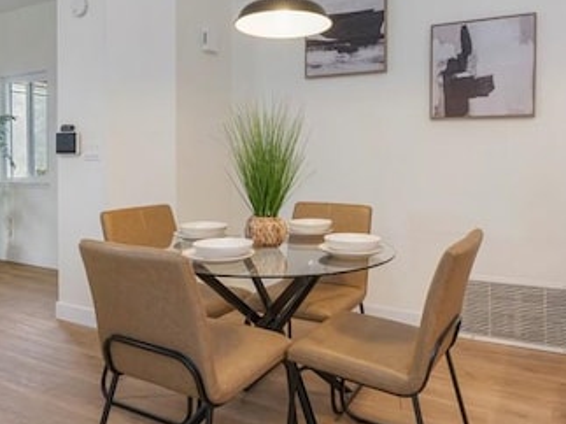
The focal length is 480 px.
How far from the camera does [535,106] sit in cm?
282

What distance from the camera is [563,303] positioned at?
2907 mm

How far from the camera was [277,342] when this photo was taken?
1.81m

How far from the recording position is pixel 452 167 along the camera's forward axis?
3.09 metres

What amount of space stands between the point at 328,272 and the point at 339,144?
187 cm

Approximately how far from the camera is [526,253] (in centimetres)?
297

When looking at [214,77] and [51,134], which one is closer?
[214,77]

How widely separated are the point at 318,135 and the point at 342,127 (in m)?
0.20

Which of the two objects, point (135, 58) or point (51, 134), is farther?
point (51, 134)

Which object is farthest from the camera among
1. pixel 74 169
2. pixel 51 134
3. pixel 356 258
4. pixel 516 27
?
pixel 51 134

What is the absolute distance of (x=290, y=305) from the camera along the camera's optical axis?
2.12 metres

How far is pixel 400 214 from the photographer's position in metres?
3.29

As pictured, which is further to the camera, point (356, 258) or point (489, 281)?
point (489, 281)

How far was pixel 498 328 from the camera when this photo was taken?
3.07 meters

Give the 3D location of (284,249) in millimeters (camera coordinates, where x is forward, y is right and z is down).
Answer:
(2092, 4, 150)

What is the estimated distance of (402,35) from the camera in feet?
10.3

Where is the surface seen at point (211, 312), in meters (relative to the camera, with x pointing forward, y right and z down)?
(2.35, -0.35, 0.47)

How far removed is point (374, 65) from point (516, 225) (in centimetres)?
136

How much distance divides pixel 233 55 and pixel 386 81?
1.29m

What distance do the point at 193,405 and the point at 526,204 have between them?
7.17ft

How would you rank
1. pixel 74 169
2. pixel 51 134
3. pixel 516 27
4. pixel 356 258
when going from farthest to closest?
1. pixel 51 134
2. pixel 74 169
3. pixel 516 27
4. pixel 356 258

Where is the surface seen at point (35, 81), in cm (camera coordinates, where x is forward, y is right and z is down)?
(490, -266, -141)

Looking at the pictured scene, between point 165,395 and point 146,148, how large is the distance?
1648 millimetres
